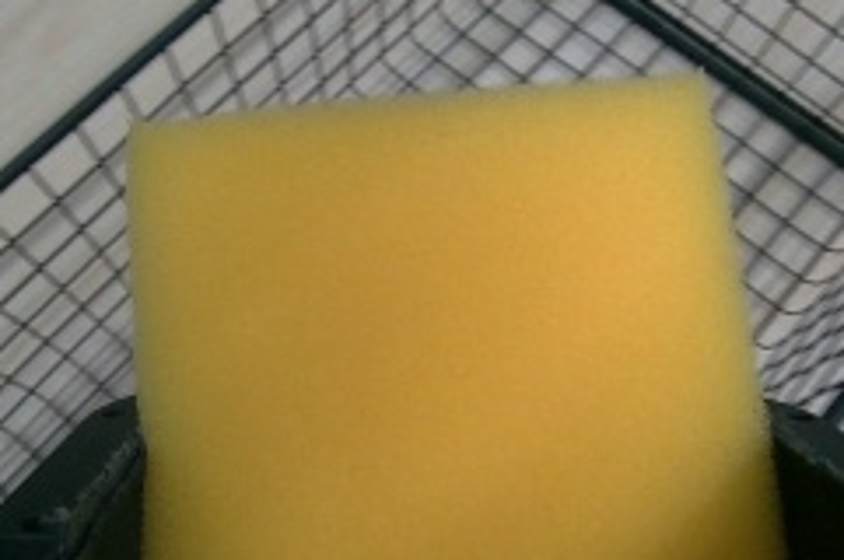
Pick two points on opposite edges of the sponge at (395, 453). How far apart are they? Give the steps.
True size ≈ 6.9 cm
Edges: (147, 462), (770, 440)
Size in pixels = √((770 - 147)² + (462 - 440)²) = 623 px
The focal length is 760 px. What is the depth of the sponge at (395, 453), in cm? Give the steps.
Distance = focal length · true size / size in pixels = 760 · 6.9 / 623 = 8.4 cm
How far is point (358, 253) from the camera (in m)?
0.09
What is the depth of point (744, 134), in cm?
23.2
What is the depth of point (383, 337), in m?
0.08
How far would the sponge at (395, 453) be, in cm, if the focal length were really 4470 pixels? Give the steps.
Distance = focal length · true size / size in pixels = 4470 · 6.9 / 623 = 49.5 cm
